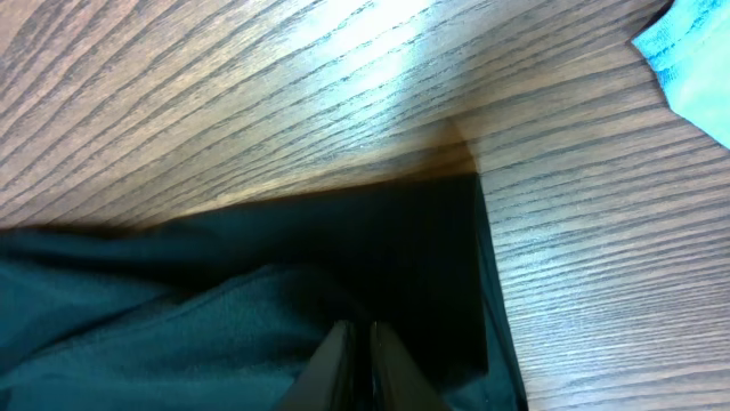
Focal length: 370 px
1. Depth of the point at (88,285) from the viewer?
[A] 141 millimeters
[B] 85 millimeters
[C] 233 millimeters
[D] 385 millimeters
[C] 233 millimeters
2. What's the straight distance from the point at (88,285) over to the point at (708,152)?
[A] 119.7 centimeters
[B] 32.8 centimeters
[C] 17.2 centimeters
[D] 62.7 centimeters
[B] 32.8 centimeters
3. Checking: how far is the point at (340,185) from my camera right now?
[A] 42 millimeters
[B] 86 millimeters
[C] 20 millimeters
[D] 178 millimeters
[D] 178 millimeters
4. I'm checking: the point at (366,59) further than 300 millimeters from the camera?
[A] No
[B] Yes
[A] No
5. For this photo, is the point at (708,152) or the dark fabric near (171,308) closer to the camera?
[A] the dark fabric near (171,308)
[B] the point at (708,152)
[B] the point at (708,152)
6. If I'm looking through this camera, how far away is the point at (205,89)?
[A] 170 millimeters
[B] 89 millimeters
[A] 170 millimeters
